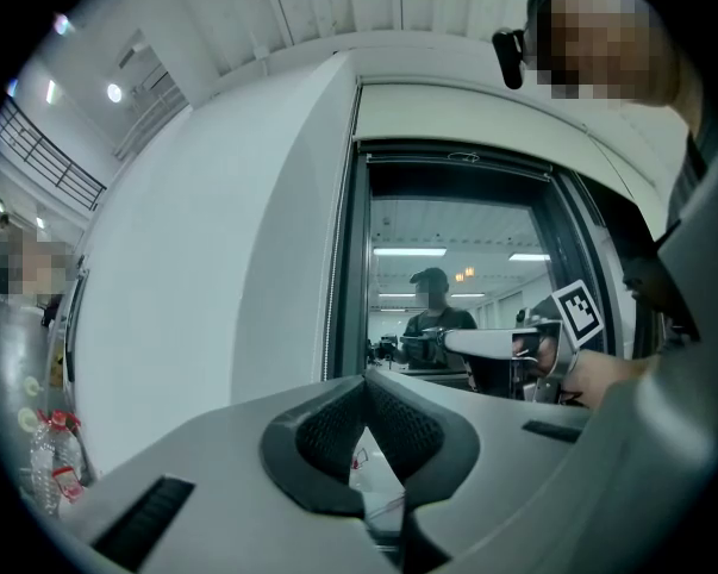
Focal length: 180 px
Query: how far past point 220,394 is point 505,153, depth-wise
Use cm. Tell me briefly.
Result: Something like 35.8 centimetres.
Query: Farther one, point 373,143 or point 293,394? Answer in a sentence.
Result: It would be point 373,143.
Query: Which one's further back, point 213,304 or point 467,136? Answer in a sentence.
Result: Point 467,136 is the farther one.
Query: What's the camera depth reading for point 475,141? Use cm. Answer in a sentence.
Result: I'd estimate 46.9 centimetres.
